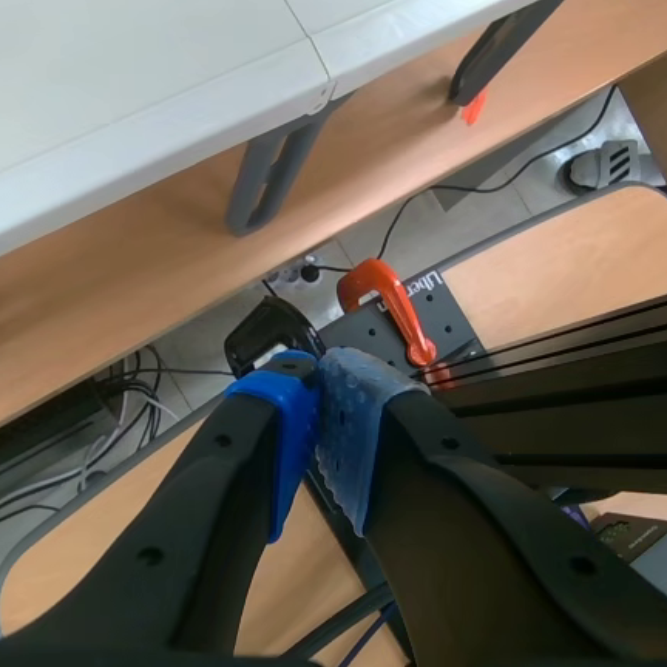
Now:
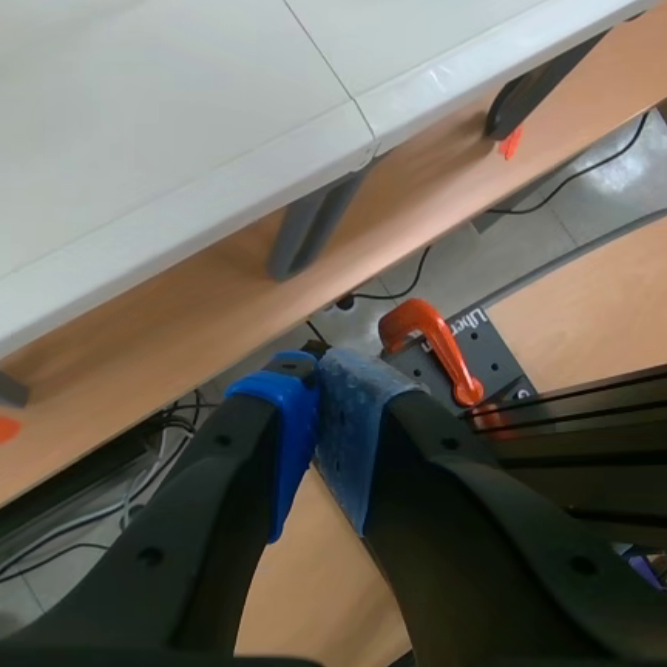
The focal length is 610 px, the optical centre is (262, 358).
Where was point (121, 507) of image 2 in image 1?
[79, 473]
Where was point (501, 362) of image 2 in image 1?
[454, 324]
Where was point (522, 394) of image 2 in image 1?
[473, 354]
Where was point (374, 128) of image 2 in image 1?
[329, 69]
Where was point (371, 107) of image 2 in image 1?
[327, 46]
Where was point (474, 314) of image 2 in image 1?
[430, 276]
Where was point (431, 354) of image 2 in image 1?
[386, 314]
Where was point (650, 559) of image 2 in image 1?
[587, 516]
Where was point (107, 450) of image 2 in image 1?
[61, 406]
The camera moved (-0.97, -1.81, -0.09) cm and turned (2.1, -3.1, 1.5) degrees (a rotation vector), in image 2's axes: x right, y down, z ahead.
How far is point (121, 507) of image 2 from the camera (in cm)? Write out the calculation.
Match in image 1: (79, 473)
Lens distortion: small
Without the rotation = (79, 473) rotated by (-2.1, 3.1, -1.5) degrees = (116, 499)
Disparity in y = 499 - 507 = -8 px, too small to triangulate
Depth ~ 111.2 cm
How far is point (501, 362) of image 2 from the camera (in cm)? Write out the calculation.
Match in image 1: (454, 324)
Lens distortion: small
Without the rotation = (454, 324) rotated by (-2.1, 3.1, -1.5) degrees = (490, 340)
Disparity in y = 340 - 362 = -22 px
Pixels from centre = 340 - 358 = -18 px
Depth = (focal length * move down - pixels from centre * move ahead) / disparity = (610 * (-1.81) - (-18) * (-0.09)) / (-22) = (-1104.1 - 1.62) / (-22) = -1105.72 / (-22) = 50.3 cm
